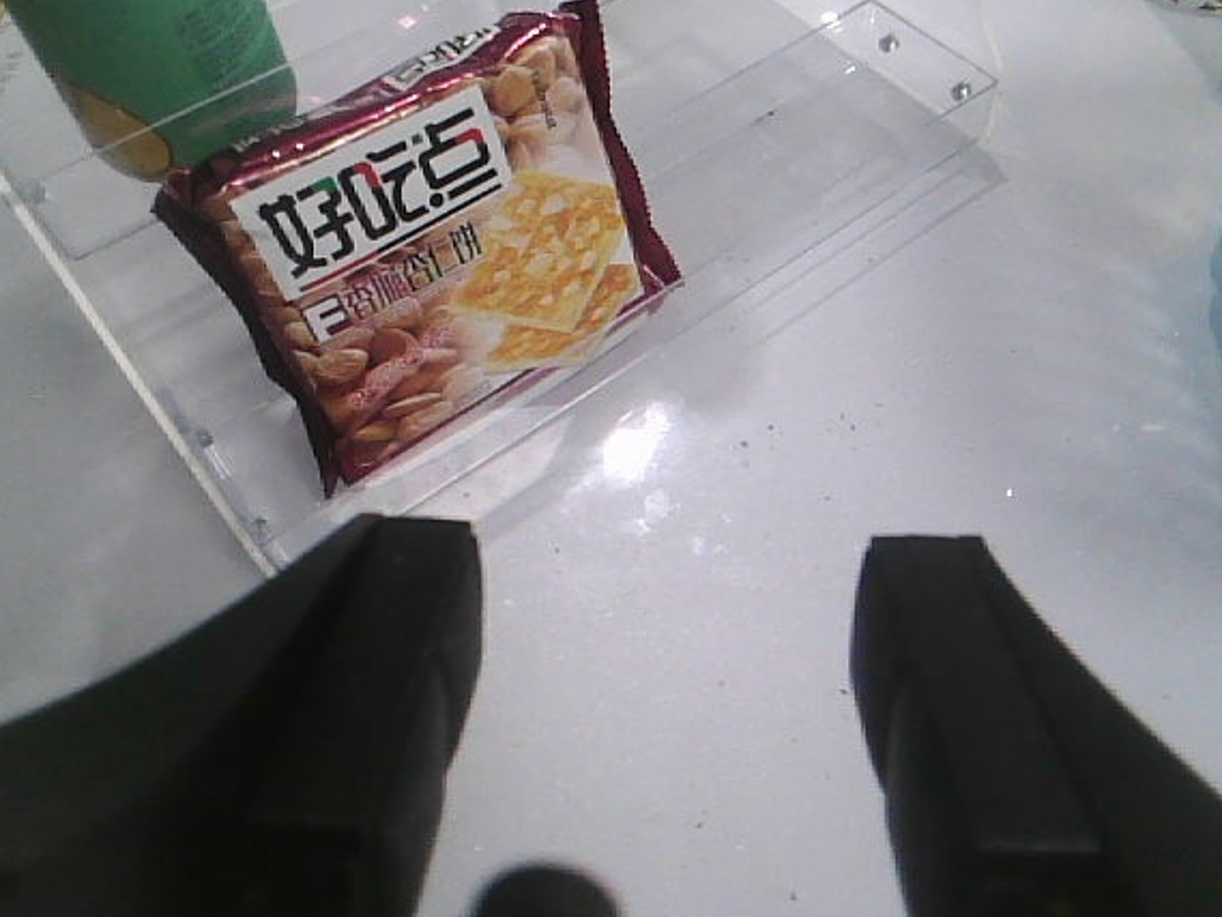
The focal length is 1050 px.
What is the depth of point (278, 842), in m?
0.074
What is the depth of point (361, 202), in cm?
30.8
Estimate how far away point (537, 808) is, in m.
0.312
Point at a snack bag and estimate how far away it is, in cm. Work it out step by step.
Position in the image: (426, 245)
Opposite edges: (251, 335), (624, 150)
Span in the image = sqrt((624 - 251)**2 + (335 - 150)**2) = 416 px
Physical span ~ 13.6 cm
Depth = focal length * physical span / span in the image = 1050 * 13.6 / 416 = 34.3 cm
